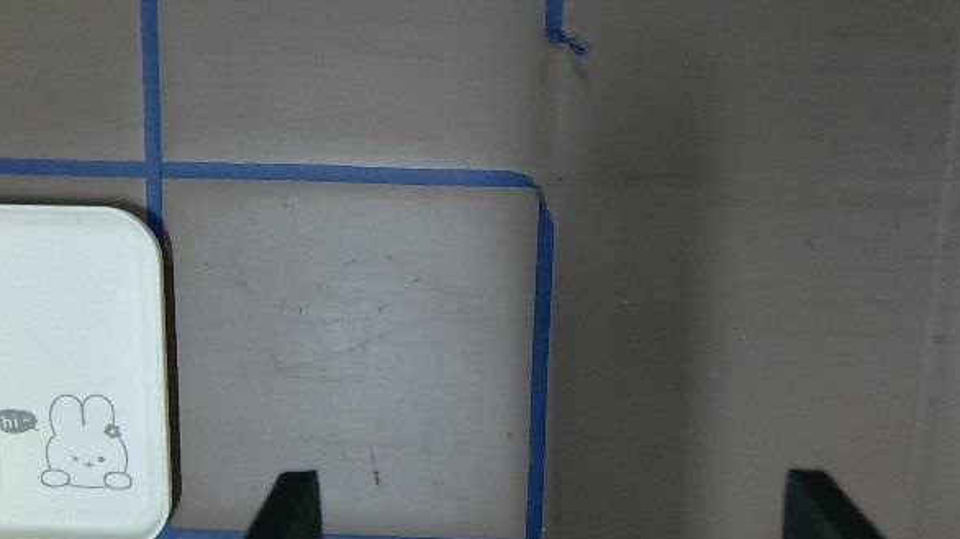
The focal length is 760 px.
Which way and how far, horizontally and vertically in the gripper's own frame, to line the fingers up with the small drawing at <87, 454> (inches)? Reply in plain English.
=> To line the gripper up with the small drawing at <87, 454> in its own frame, it should move 11.0 inches to the left and 5.3 inches down.
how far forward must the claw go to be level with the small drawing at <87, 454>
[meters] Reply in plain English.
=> Counting only the direction the gripper points, the small drawing at <87, 454> is ahead of the jaw tips by 0.311 meters.
